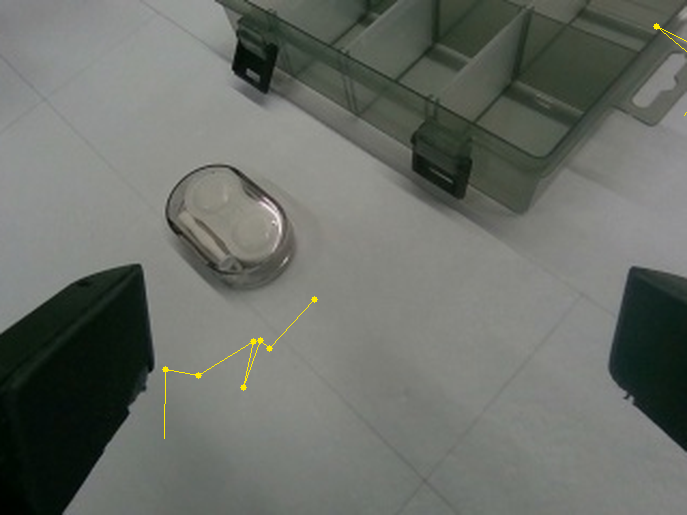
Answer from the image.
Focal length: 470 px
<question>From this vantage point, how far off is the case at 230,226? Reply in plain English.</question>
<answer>20.1 centimetres.</answer>
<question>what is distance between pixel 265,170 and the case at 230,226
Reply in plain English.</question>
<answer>Somewhere around 4.5 centimetres.</answer>
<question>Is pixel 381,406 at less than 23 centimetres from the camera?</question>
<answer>Yes</answer>
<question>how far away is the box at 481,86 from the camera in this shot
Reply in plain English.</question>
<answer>That's 20.6 centimetres.</answer>
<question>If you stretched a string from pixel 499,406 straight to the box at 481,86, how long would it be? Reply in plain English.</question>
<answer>Straight line: 13.4 centimetres.</answer>
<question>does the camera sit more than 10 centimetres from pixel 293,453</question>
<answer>Yes</answer>
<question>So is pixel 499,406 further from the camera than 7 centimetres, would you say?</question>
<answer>Yes</answer>
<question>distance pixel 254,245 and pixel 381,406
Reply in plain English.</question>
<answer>About 8.2 centimetres, straight-line.</answer>
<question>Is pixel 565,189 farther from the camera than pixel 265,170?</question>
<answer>No</answer>
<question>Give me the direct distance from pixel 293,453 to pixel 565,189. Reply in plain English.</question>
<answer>It's about 15.6 centimetres.</answer>
